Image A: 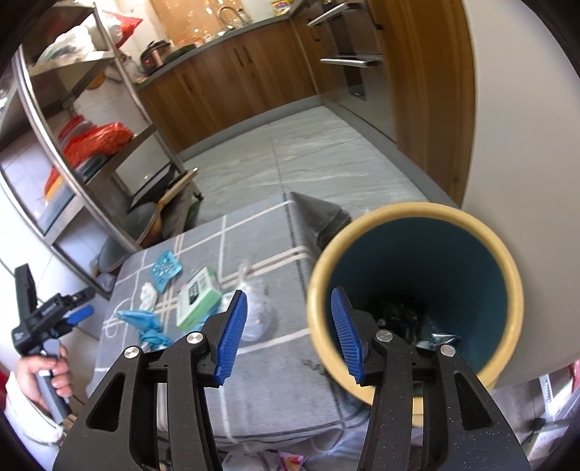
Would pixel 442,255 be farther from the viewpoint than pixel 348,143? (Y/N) N
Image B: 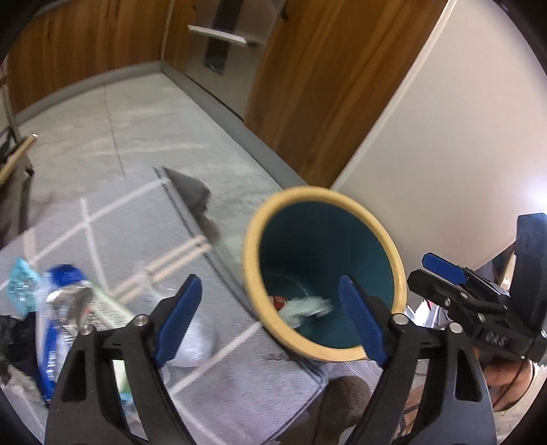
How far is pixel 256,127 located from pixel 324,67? about 12.4 inches
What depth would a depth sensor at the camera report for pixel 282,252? about 16.9 inches
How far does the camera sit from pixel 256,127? about 25.3 inches
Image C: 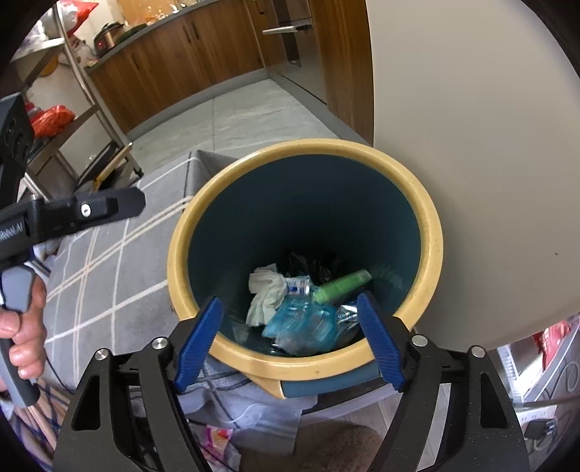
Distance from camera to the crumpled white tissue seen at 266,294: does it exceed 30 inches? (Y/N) N
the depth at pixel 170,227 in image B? about 9.9 inches
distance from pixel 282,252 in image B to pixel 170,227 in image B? about 9.5 inches
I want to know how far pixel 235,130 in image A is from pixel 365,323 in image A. about 67.9 inches
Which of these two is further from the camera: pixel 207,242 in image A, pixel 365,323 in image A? pixel 207,242 in image A
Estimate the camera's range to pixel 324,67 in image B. about 15.1 inches
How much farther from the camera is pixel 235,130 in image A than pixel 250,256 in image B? 50.4 inches
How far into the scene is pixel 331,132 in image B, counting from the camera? about 18.1 inches
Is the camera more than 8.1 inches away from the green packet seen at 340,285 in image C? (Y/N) Y
